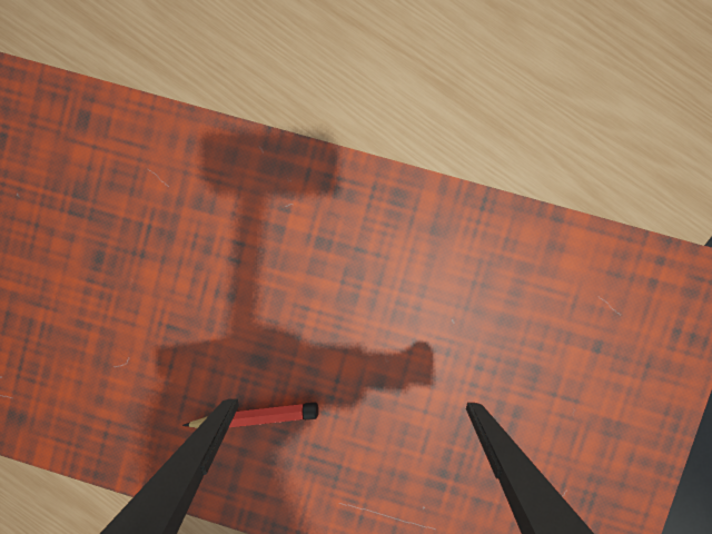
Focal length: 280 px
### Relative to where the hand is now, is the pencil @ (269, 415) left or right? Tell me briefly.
From what I can see, left.

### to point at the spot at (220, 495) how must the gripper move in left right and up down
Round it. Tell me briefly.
Needs 9 cm to the left and 11 cm down to point at the spot at (220, 495).

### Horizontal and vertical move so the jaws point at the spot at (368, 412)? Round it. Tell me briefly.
Move the gripper 1 cm to the right and 5 cm down.

